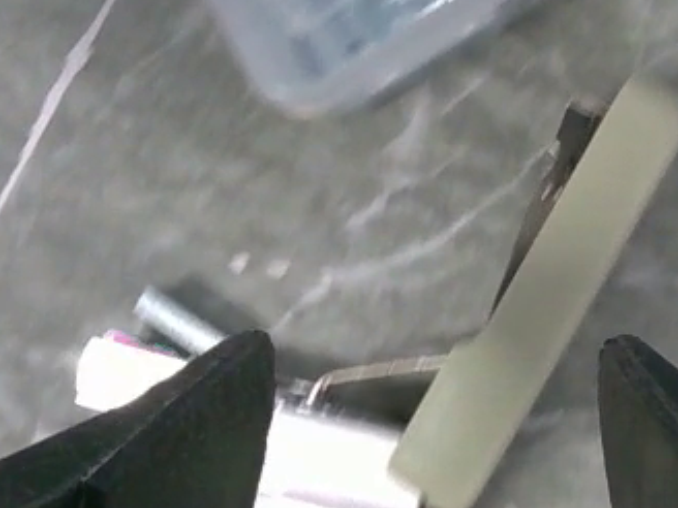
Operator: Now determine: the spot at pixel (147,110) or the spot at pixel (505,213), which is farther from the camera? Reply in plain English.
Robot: Given the spot at pixel (147,110) and the spot at pixel (505,213), the farther one from the lens is the spot at pixel (147,110).
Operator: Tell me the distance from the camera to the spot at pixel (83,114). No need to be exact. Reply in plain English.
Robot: The spot at pixel (83,114) appears at a camera distance of 25 cm.
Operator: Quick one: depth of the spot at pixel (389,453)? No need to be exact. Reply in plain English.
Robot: The picture puts the spot at pixel (389,453) at a depth of 20 cm.
